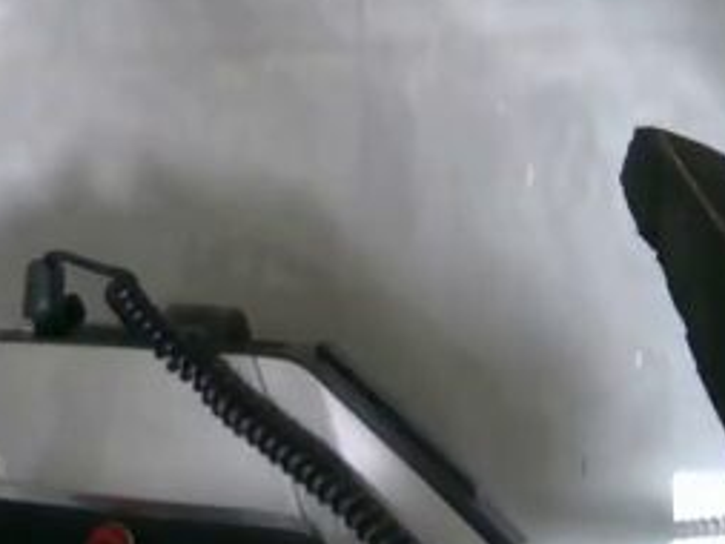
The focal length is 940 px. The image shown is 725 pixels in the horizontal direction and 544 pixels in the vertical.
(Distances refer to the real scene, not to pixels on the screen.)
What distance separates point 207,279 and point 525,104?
29.5cm

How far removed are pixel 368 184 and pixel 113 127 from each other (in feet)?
0.76

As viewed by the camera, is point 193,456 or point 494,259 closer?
point 193,456

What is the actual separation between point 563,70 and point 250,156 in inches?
10.11

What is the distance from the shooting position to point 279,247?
783mm

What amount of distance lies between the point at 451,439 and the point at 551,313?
126 millimetres

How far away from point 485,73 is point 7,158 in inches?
16.79

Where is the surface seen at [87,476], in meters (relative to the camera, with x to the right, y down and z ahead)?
(-0.164, 0.122, 0.554)

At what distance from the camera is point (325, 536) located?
0.53 meters

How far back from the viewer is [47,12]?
80.0 centimetres

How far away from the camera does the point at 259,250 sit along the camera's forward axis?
0.79 meters

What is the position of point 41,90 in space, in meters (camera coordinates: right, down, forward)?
(-0.289, -0.163, 0.805)

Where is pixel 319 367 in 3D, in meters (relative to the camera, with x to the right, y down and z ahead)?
(-0.026, 0.053, 0.540)

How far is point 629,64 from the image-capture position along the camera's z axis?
0.73 m

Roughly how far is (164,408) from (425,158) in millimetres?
322

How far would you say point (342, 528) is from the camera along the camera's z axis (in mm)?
531

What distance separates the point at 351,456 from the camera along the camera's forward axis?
0.53 m

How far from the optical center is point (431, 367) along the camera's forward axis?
770 mm

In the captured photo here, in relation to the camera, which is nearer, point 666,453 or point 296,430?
point 296,430

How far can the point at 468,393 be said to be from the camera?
0.77 meters
